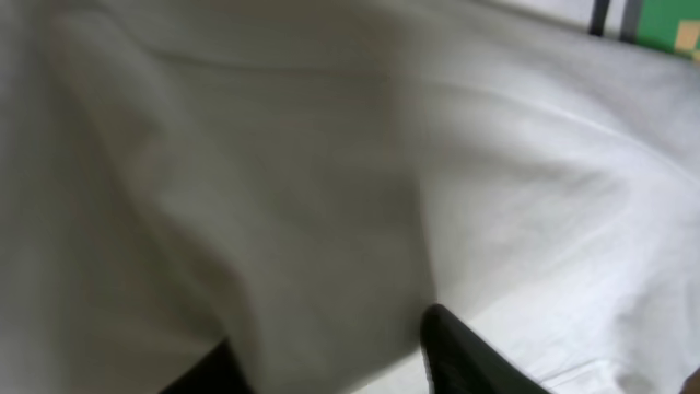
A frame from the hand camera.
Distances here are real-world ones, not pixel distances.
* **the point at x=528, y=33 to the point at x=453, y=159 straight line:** 0.042m
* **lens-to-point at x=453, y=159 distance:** 0.110m
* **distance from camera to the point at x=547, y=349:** 0.147m
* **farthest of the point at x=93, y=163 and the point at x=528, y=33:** the point at x=528, y=33
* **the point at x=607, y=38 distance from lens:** 0.110m
